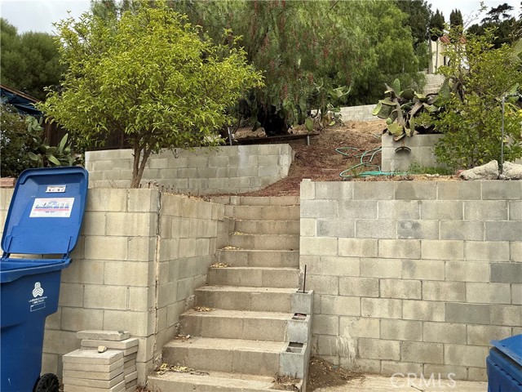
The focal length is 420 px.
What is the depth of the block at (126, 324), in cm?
359.3
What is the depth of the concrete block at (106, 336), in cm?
349.0
